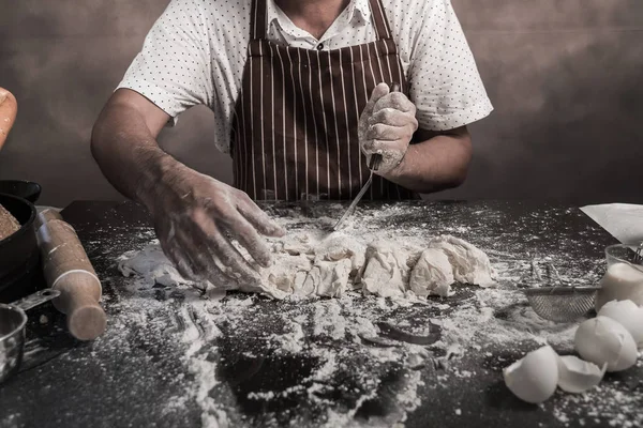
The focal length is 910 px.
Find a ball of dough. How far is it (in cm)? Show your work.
Location: (432, 274)
Edge pixels: (428, 294), (437, 248)
Apparent span = sqrt((437 - 428)^2 + (294 - 248)^2) = 47 px
Real span: about 5.4 cm
Depth = focal length * real span / apparent span = 910 * 5.4 / 47 = 104.6 cm
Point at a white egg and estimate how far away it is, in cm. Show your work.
Location: (606, 344)
Edge pixels: (578, 329), (636, 360)
Apparent span = sqrt((636 - 578)^2 + (360 - 329)^2) = 66 px
Real span: about 6.4 cm
Depth = focal length * real span / apparent span = 910 * 6.4 / 66 = 88.2 cm
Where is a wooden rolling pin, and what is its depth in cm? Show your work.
Location: (71, 276)
Edge pixels: (45, 210), (94, 338)
Apparent span = sqrt((94 - 45)^2 + (338 - 210)^2) = 137 px
Real span: about 14.8 cm
Depth = focal length * real span / apparent span = 910 * 14.8 / 137 = 98.3 cm
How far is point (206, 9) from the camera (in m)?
1.46
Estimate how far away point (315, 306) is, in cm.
101.9
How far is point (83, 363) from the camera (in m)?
0.91
